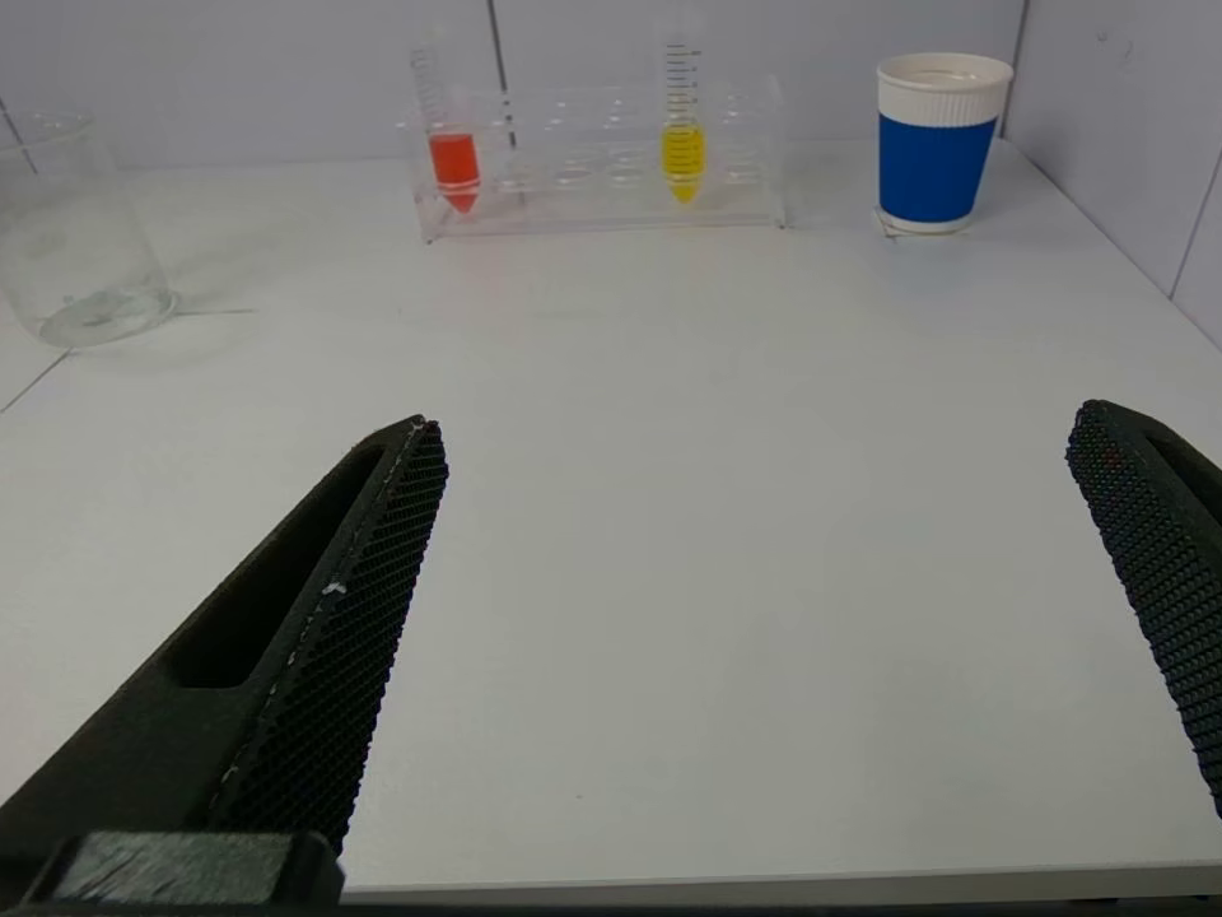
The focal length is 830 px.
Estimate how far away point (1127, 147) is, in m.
0.48
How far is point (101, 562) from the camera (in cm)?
31.0
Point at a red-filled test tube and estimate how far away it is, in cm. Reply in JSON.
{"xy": [452, 148], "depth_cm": 51.6}
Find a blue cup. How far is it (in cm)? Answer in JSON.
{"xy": [945, 91], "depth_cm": 45.5}
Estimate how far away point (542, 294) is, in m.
0.47
